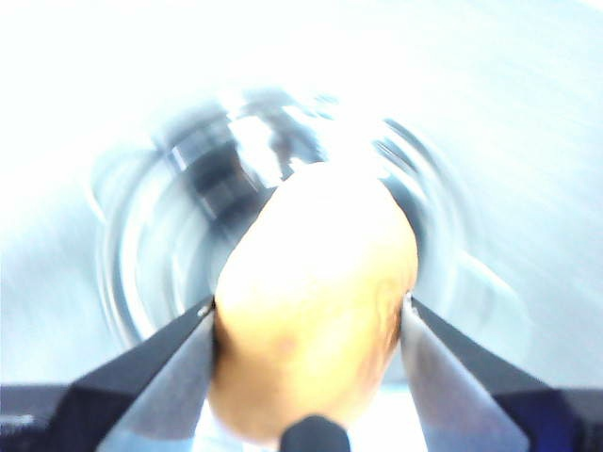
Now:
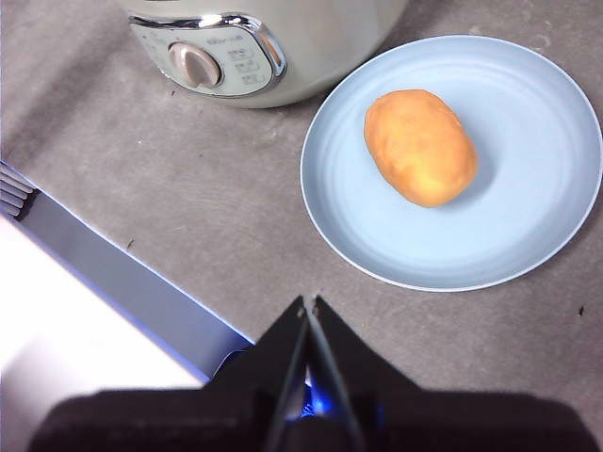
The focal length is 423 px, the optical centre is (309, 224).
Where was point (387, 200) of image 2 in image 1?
out of view
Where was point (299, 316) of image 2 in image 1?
on the gripper
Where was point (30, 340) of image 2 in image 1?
out of view
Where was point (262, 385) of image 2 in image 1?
on the gripper
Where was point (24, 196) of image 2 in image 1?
out of view
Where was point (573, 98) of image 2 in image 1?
out of view
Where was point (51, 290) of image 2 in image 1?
out of view
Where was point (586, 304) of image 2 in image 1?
out of view
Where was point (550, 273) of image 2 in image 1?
out of view
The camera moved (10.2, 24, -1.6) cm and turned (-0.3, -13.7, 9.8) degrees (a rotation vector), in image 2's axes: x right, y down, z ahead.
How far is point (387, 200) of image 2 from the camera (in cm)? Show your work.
Same point in image 1: out of view, so can't triangulate
Depth ≈ 31.7 cm
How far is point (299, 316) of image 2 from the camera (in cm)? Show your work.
Same point in image 1: it moves with the camera, so can't triangulate
Depth ≈ 11.2 cm
